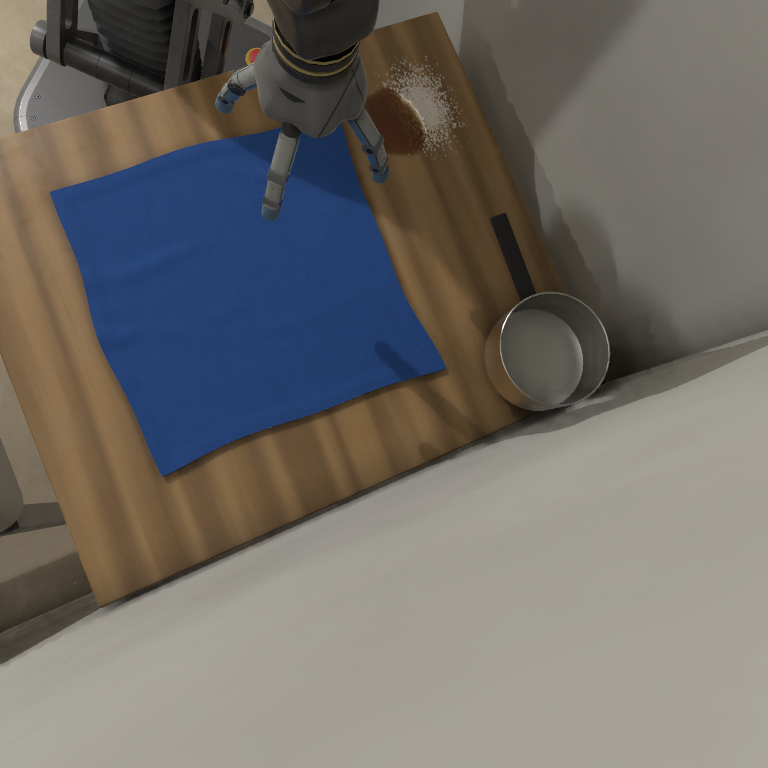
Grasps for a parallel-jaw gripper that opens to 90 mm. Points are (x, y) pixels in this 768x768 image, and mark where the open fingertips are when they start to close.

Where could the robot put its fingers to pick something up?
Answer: [[479, 348], [504, 349]]

